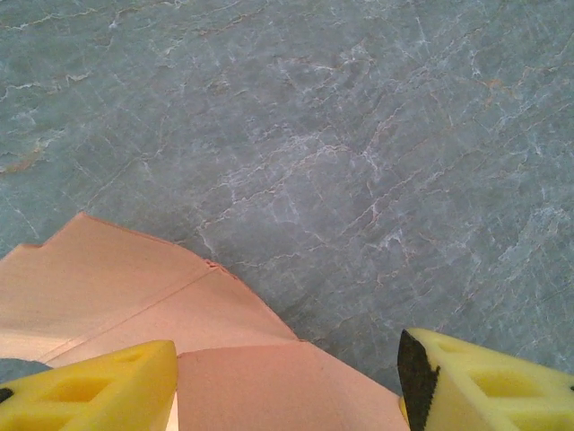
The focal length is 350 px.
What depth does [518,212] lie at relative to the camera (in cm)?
33.5

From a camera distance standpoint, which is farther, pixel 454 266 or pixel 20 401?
pixel 454 266

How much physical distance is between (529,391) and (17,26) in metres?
0.307

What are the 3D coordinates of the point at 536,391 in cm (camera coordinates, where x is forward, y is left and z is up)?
(6.4, -4.6, -3.2)

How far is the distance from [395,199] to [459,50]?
0.512 ft

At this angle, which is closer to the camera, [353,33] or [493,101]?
[353,33]

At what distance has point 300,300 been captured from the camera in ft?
0.886

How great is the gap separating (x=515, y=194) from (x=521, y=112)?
0.265 feet

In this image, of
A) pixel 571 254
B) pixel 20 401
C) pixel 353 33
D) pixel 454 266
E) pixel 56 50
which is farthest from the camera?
pixel 571 254

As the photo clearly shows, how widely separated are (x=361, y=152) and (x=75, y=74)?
21.4 cm

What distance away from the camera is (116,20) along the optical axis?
0.784ft

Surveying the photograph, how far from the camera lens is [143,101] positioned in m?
0.242

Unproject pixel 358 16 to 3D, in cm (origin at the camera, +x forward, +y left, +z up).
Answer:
(29.3, -6.3, 16.7)

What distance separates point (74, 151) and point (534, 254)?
1.327ft

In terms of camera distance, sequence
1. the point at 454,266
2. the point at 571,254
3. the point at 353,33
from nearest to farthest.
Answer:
the point at 353,33 < the point at 454,266 < the point at 571,254

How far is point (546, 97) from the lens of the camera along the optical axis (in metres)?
0.350

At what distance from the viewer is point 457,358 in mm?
73

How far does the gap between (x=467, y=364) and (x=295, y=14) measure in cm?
28.1

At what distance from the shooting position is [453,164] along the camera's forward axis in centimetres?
31.5

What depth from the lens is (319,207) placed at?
0.277 m

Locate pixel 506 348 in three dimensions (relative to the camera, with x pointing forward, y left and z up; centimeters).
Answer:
(32.6, -20.8, -12.3)

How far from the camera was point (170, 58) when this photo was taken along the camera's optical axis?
248 mm
